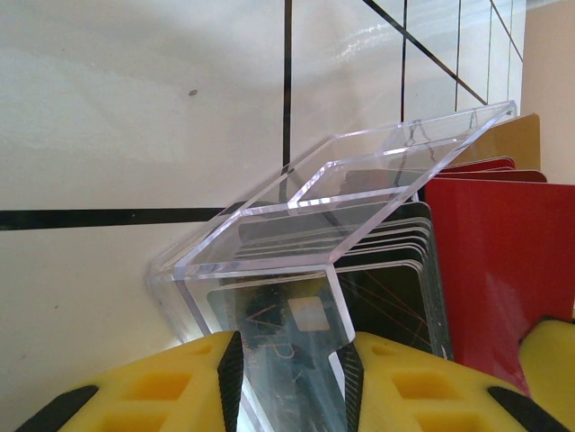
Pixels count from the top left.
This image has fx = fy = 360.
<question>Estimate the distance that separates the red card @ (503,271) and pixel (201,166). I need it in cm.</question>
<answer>~9.3 cm</answer>
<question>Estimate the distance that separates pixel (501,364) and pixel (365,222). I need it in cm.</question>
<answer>~7.3 cm</answer>
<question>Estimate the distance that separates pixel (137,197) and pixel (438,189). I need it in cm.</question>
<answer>~8.3 cm</answer>
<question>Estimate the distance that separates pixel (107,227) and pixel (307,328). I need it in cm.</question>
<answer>~5.3 cm</answer>
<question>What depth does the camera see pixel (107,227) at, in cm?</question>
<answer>~8.4 cm</answer>
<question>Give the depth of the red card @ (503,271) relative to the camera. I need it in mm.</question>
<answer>~102 mm</answer>
